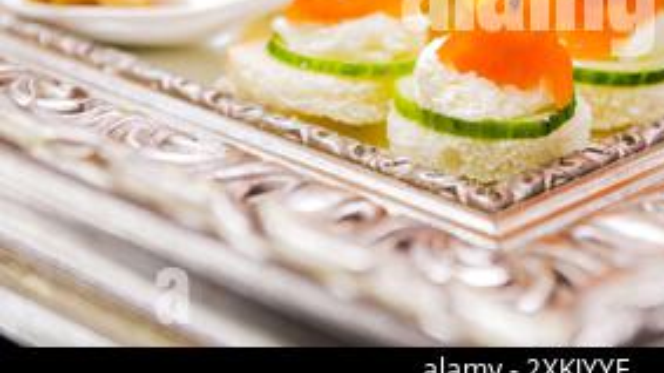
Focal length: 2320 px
At full length, the cucumber slice located at <482, 125> measures close to 0.03 m.
